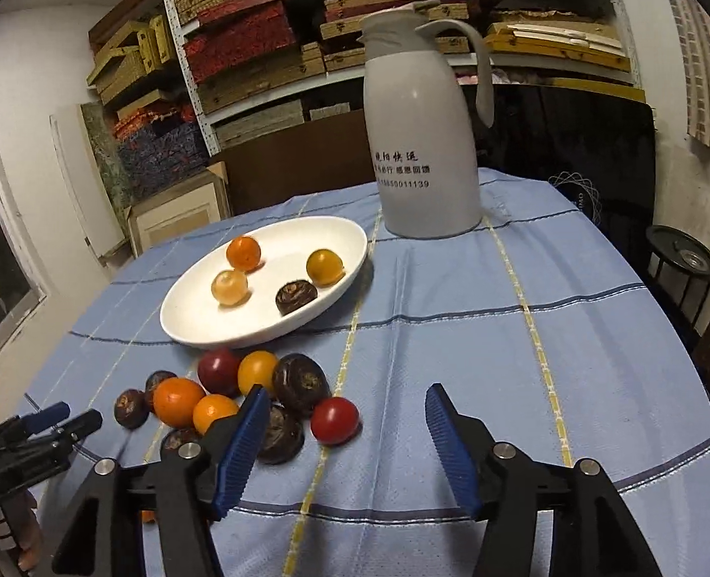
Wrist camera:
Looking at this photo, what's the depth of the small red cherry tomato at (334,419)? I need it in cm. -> 17.4 cm
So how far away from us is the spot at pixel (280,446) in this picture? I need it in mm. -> 171 mm
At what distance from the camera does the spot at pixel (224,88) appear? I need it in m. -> 0.979 m
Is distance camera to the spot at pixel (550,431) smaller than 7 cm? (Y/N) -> N
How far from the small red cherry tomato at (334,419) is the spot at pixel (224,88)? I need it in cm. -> 130.3 cm
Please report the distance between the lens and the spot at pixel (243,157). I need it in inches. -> 44.8 in
